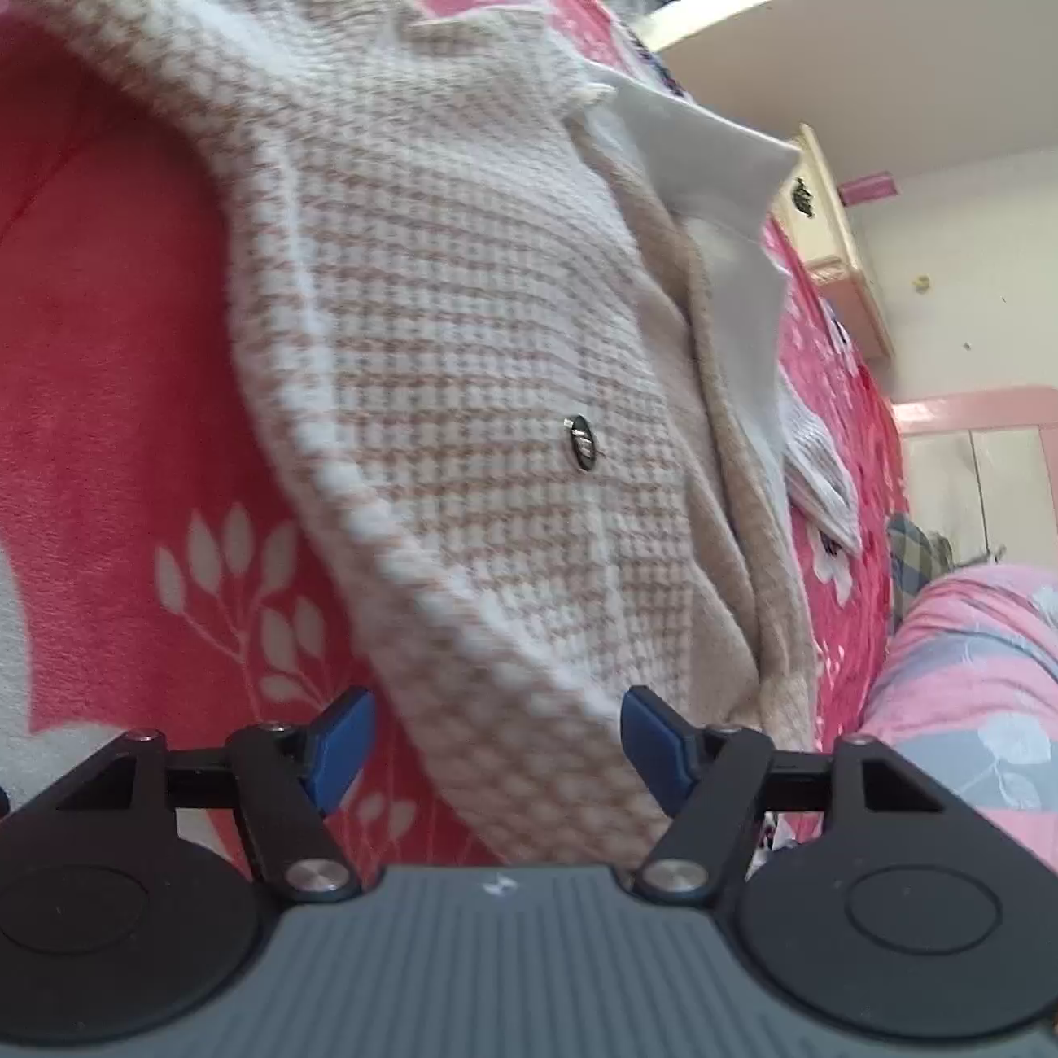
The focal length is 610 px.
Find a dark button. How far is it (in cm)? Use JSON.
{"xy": [579, 443], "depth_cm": 27.7}
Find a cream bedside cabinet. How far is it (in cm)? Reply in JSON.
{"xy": [834, 237], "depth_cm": 110.6}
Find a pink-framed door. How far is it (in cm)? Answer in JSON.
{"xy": [981, 406], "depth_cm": 108.3}
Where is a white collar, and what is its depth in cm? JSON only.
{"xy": [704, 172], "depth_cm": 42.1}
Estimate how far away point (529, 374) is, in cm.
25.5
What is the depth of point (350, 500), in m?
0.186
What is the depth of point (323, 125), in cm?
19.1
